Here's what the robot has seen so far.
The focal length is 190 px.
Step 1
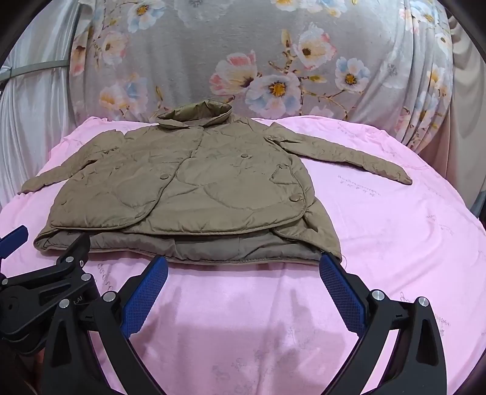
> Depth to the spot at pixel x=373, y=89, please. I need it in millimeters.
544 mm
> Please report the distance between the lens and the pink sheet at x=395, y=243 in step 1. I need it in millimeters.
204 mm
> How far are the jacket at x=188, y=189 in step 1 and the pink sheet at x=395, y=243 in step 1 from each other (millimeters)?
308 mm
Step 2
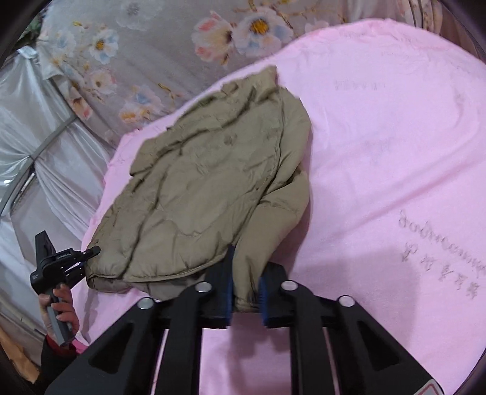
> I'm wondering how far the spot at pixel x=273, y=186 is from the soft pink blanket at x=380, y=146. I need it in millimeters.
111 mm
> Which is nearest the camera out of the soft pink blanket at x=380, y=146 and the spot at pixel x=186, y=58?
the soft pink blanket at x=380, y=146
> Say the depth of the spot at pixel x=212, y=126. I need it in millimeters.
292 mm
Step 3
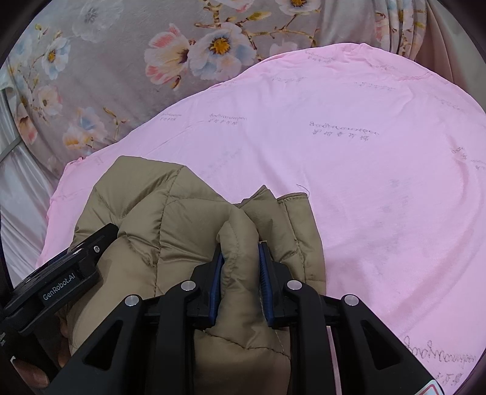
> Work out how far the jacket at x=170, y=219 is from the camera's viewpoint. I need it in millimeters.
117 mm
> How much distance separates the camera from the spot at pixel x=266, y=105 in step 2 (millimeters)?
262 mm
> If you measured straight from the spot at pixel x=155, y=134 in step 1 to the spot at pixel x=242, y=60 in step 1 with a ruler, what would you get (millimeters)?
412 mm
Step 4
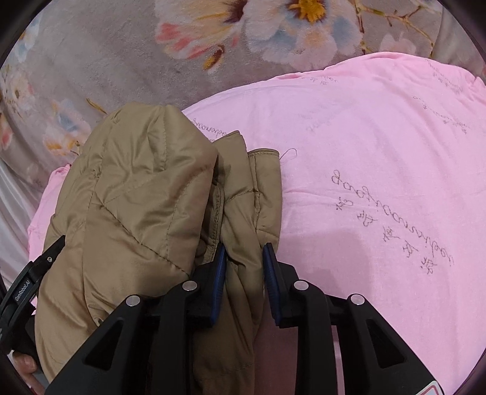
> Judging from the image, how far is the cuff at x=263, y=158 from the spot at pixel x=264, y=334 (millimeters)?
126 mm
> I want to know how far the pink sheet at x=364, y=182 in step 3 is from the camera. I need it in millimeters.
154 mm
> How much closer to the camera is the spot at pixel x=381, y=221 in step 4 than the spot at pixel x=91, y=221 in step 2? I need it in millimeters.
458 mm
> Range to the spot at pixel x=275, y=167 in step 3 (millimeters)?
211 mm
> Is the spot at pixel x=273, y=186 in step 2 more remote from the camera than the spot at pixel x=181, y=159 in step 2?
no
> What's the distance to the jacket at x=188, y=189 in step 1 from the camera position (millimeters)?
247 mm
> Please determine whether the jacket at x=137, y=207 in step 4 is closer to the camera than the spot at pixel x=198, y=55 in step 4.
yes
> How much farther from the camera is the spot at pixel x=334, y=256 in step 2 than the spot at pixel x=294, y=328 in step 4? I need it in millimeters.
23 mm
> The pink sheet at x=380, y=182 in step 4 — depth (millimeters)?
117 mm
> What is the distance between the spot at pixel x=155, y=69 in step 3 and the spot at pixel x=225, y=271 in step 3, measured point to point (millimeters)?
669 mm
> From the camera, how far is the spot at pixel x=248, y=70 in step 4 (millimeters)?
288 mm
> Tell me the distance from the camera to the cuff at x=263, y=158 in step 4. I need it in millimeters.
145 mm
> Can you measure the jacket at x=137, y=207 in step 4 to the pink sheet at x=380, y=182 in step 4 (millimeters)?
167 mm
